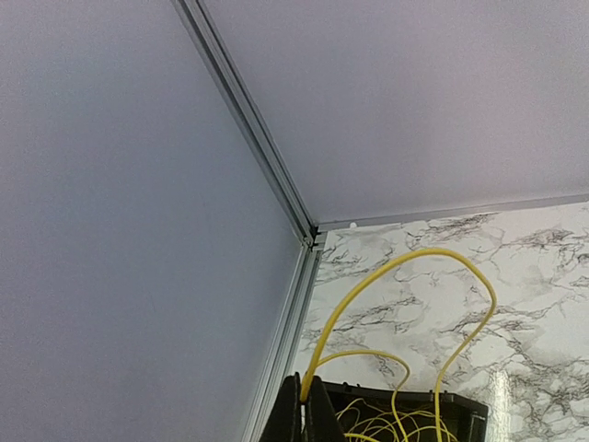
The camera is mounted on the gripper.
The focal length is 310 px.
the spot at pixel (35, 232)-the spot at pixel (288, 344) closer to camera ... spot at pixel (35, 232)
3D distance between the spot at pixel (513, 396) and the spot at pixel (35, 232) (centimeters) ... 50.6
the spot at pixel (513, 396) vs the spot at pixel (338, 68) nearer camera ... spot at pixel (513, 396)
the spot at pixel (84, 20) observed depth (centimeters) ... 23.0
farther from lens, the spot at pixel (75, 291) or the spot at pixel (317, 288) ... spot at pixel (317, 288)
